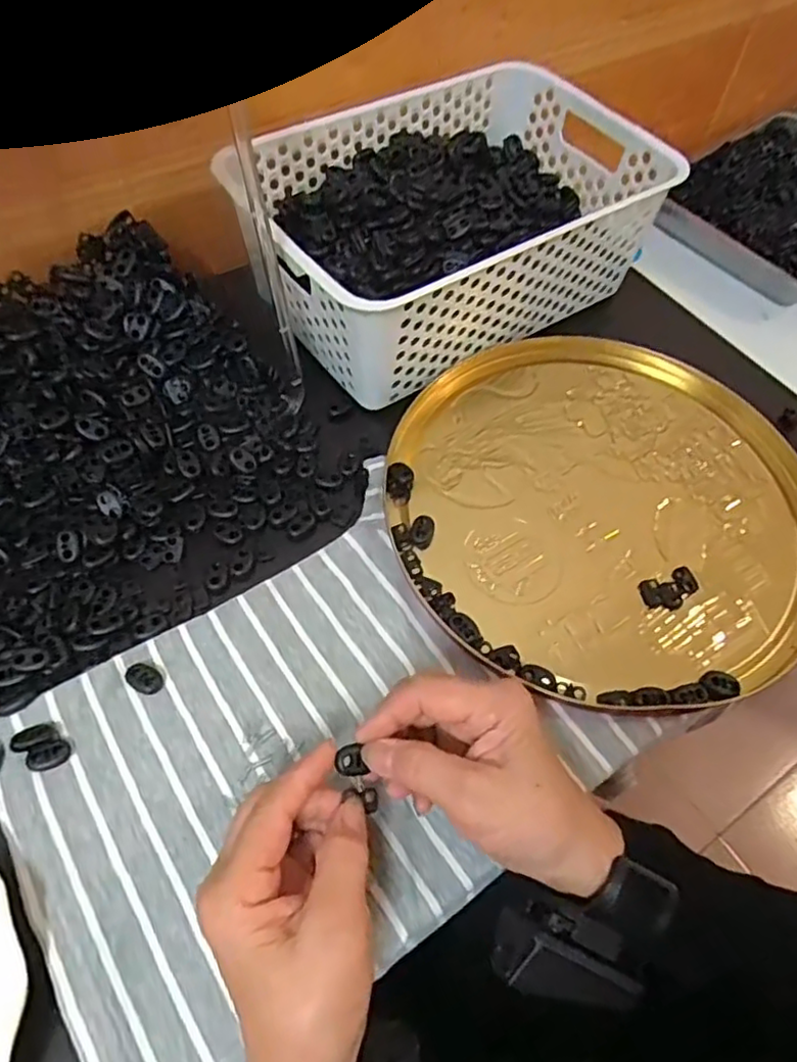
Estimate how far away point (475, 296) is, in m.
0.474
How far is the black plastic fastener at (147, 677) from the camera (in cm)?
38.0
